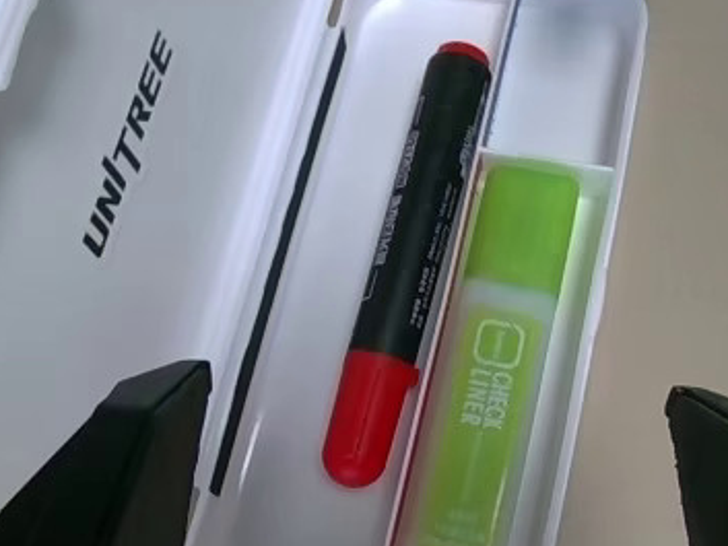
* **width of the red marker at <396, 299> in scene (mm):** 17
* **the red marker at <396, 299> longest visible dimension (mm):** 121
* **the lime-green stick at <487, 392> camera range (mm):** 196
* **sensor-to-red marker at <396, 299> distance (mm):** 202
